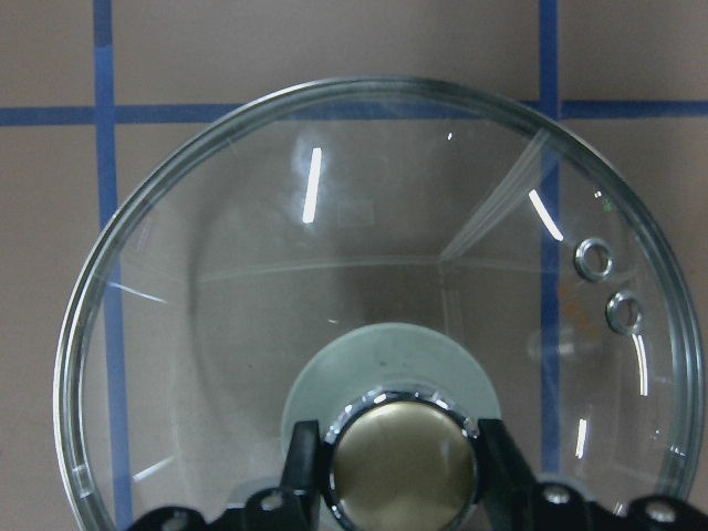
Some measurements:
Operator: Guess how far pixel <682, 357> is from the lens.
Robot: Around 195 mm.
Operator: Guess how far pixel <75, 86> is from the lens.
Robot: Around 272 mm.
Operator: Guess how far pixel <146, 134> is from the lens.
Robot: Around 274 mm.
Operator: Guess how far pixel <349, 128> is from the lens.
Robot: Around 264 mm.
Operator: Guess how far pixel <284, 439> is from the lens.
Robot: Around 163 mm.
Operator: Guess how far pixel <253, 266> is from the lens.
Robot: Around 271 mm.
